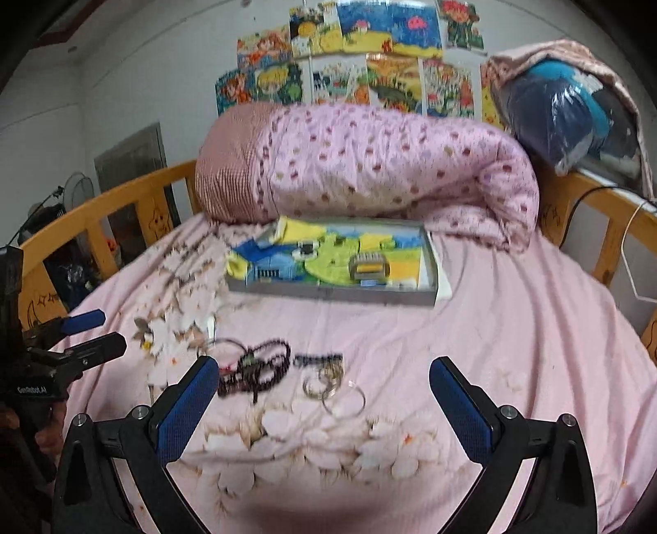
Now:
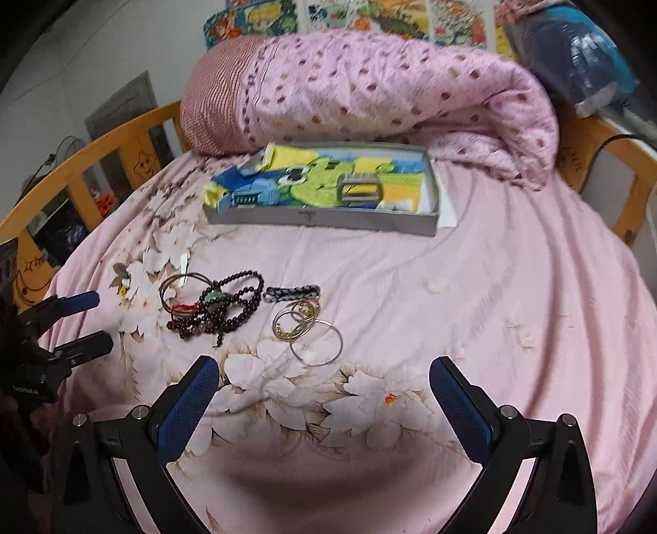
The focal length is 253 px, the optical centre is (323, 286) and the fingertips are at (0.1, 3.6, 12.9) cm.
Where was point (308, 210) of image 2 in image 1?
[326, 287]
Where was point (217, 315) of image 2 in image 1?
[252, 377]
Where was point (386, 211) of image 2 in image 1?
[394, 289]
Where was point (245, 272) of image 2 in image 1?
[274, 341]
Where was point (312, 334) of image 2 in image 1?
[338, 393]
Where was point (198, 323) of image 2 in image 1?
[234, 383]
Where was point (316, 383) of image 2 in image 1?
[346, 432]
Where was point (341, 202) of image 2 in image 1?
[354, 280]
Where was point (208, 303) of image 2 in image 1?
[244, 367]
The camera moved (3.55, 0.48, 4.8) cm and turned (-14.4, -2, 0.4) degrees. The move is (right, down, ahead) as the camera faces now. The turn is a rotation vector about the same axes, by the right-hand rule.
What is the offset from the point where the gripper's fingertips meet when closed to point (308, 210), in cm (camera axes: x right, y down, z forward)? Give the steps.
Match in image 1: (326, 287)
Lens distortion: small
Without the rotation = (326, 287) rotated by (14.4, 2, -0.4) degrees = (335, 222)
Shift in x = 335 - 308 = 27 px
Pixels from centre = 335 - 323 = 12 px
Depth = (focal length * move right - pixels from centre * move ahead) / shift = (253 * 3.55 - 12 * 4.8) / 27 = (898.15 - 57.6) / 27 = 840.55 / 27 = 31.1 cm
Right of the camera ~ -2.0 cm
Down from the camera ~ -9.6 cm
From the fingertips = (right, down, depth) - fingertips = (-2.0, -9.6, 31.1) - (0.1, 3.6, 12.9) = (-2.1, -13.2, 18.2) cm
Between the fingers? no
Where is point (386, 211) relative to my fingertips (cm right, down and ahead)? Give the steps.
Match in image 1: (394, 289)
Lens distortion: too large to triangulate
Estimated depth ~ 27.7 cm
Right of the camera ~ 7.2 cm
Down from the camera ~ -8.6 cm
From the fingertips = (right, down, depth) - fingertips = (7.2, -8.6, 27.7) - (0.1, 3.6, 12.9) = (7.1, -12.2, 14.8) cm
Between the fingers? no
